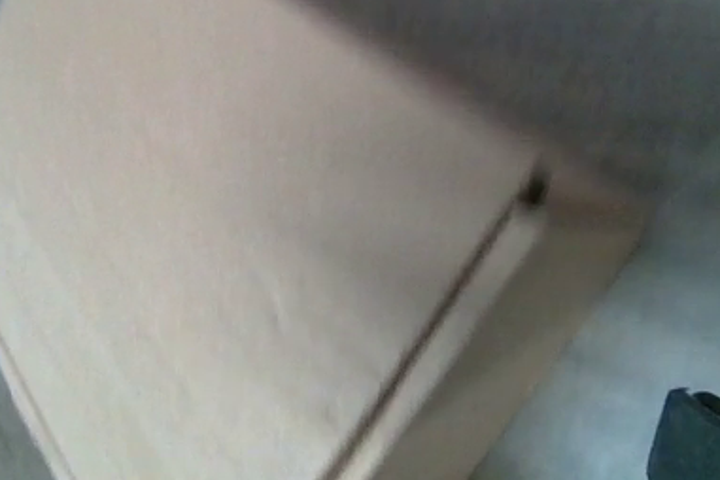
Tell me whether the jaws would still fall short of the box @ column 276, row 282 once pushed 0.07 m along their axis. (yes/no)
No.
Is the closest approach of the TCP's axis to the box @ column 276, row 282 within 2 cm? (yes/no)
Yes.
